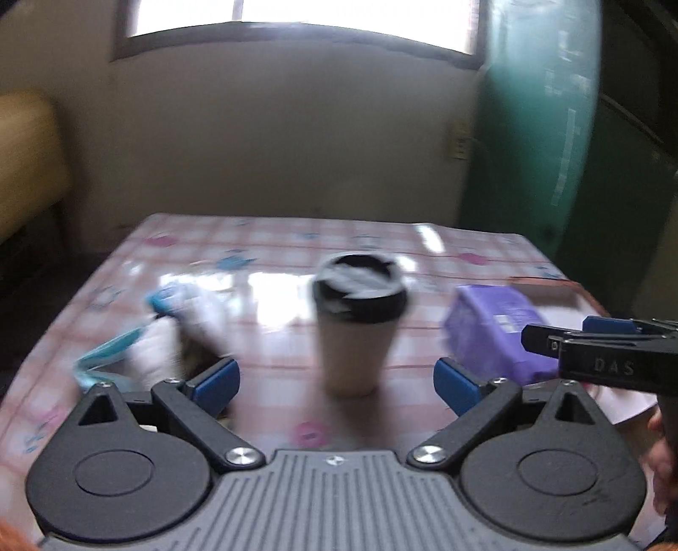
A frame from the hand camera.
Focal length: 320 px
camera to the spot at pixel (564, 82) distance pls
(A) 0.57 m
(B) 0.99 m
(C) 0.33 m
A
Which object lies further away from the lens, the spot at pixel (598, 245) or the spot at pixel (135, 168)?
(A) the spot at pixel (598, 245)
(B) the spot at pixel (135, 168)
B
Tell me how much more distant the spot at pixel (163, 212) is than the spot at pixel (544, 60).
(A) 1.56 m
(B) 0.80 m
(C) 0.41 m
C
